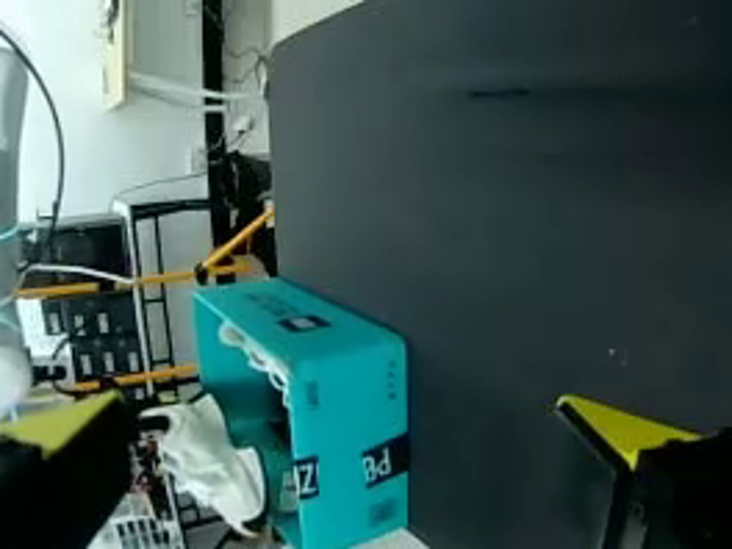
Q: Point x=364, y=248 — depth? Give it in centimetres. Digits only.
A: 76.1
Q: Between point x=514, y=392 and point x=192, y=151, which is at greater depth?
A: point x=192, y=151
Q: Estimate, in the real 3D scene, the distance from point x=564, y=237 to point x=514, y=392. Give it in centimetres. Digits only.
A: 16.9
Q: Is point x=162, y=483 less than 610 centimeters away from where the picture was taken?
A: yep
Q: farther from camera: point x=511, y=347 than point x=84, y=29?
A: nope
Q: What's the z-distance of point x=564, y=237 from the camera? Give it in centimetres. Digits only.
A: 47.3
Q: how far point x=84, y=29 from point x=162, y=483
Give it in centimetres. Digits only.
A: 267.8
